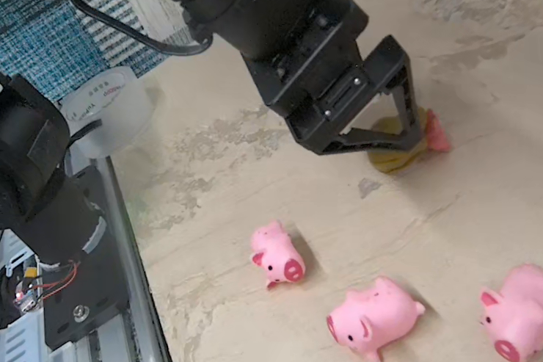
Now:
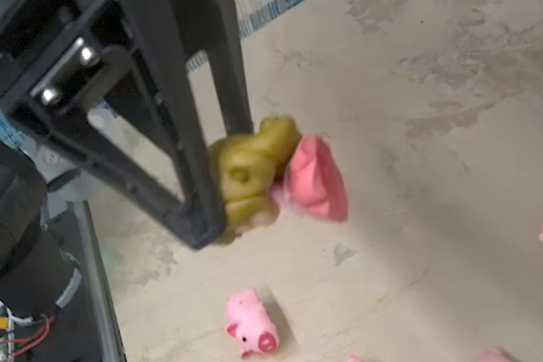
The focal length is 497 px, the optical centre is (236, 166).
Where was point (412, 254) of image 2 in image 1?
[439, 182]
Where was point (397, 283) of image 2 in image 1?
[425, 210]
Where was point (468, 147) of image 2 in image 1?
[497, 78]
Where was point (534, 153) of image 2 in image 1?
out of view
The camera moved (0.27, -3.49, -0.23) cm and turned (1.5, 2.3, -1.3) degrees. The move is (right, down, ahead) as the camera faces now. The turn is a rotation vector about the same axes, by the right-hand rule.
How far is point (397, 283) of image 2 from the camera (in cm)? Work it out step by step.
Match in image 1: (425, 210)
Lens distortion: small, but non-square pixels can throw off triangulation
Depth ≈ 33.0 cm
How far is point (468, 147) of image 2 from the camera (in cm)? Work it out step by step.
Match in image 1: (497, 78)
Lens distortion: small, but non-square pixels can throw off triangulation
Depth ≈ 38.8 cm
